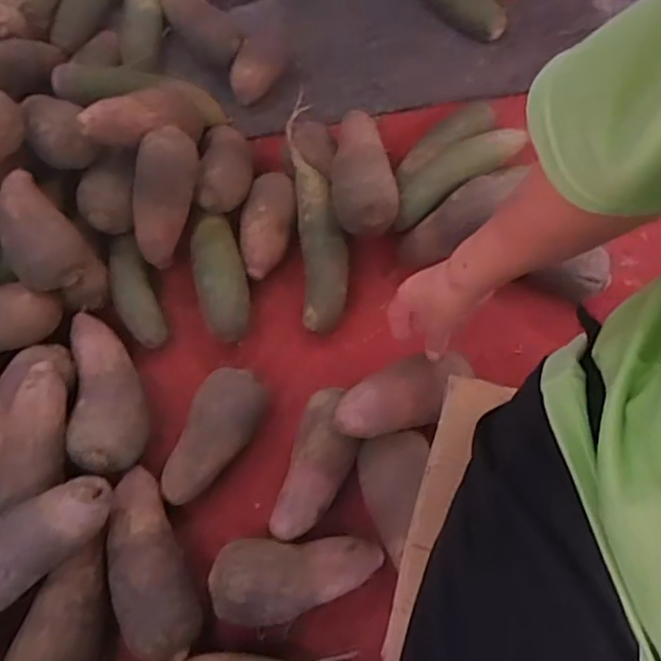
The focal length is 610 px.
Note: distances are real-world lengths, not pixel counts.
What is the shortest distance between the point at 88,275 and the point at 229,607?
1.276ft

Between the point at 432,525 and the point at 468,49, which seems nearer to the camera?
the point at 432,525

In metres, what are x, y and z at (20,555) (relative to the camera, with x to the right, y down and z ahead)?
(-0.283, 0.205, 0.554)

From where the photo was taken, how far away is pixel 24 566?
560 mm

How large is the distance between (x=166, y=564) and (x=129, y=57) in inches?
25.45

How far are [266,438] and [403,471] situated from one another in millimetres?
180

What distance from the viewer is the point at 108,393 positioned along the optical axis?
65.0cm

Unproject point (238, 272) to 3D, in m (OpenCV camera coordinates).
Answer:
(-0.109, -0.069, 0.723)

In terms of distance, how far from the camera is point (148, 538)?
1.976 feet

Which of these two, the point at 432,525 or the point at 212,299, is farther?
the point at 212,299

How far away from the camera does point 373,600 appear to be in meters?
0.63

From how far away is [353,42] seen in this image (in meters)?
0.90

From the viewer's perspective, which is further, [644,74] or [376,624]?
[376,624]

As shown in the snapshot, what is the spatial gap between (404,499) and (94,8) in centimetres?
76.7

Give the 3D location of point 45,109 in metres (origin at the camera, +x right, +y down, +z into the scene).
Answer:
(-0.317, -0.246, 0.676)

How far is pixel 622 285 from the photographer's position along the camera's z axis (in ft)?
2.29

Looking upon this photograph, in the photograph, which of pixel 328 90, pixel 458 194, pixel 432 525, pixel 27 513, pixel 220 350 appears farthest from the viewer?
pixel 328 90

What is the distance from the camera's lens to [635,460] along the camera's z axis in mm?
278

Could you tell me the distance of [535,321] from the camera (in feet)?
2.40

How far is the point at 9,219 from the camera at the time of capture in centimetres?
64.2

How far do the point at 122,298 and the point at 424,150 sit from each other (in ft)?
1.36

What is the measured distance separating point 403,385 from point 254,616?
0.854 feet

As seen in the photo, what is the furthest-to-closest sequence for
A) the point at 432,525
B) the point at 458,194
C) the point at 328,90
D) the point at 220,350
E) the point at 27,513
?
the point at 328,90, the point at 220,350, the point at 458,194, the point at 27,513, the point at 432,525
